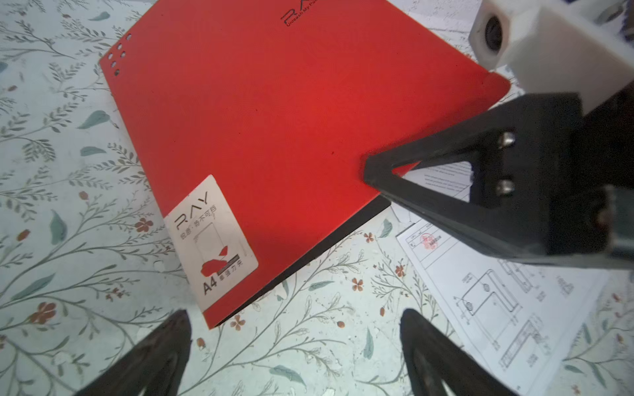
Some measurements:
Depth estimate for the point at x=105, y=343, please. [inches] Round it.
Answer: approx. 7 in
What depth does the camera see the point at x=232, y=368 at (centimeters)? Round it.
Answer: approx. 19 cm
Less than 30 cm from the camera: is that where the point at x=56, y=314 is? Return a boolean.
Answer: true
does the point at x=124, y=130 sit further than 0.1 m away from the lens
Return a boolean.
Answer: true
